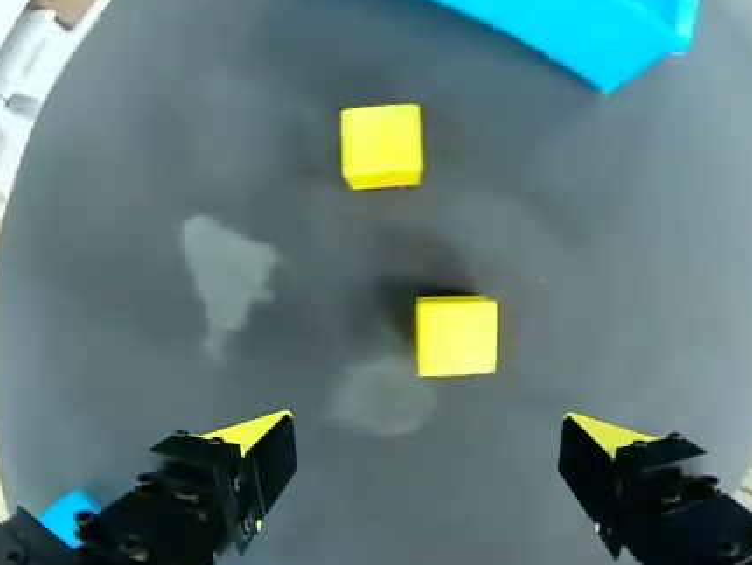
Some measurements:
For the yellow cube @ 457,327, the width is 3.3 centimetres.
